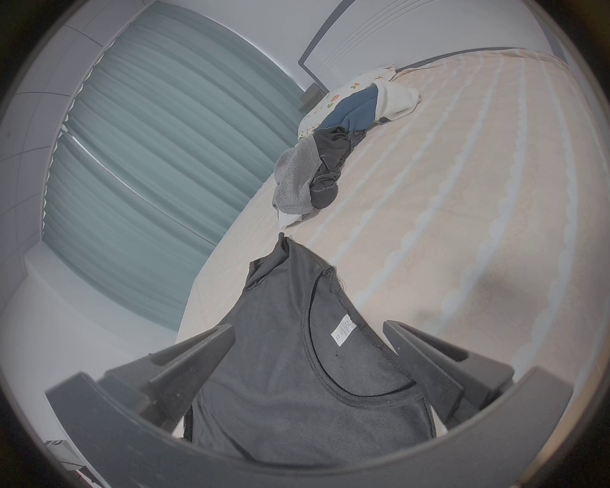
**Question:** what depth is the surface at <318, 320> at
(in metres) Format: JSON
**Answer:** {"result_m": 0.195}

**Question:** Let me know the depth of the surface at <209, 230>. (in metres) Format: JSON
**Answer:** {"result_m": 1.459}

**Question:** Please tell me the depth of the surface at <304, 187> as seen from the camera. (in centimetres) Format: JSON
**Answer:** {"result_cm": 31.5}

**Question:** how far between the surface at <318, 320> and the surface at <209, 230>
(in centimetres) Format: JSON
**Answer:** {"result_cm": 159.3}

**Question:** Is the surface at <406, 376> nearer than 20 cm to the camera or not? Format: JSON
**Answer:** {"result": true}

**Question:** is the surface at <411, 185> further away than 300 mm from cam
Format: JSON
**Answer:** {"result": false}

